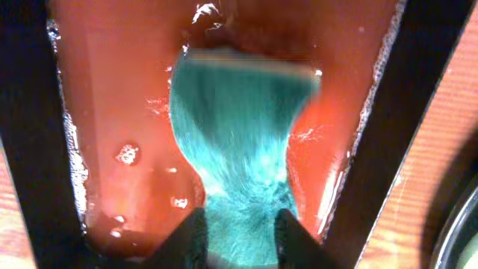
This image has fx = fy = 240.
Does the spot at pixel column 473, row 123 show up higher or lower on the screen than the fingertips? Higher.
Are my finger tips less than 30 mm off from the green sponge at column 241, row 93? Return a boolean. False
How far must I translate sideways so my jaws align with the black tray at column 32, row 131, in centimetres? 10.8 cm left.
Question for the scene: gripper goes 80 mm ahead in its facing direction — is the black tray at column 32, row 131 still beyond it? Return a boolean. False
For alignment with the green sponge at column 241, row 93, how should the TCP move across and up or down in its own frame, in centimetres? 0.2 cm right, 4.3 cm up.
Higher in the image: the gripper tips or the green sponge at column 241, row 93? The green sponge at column 241, row 93.
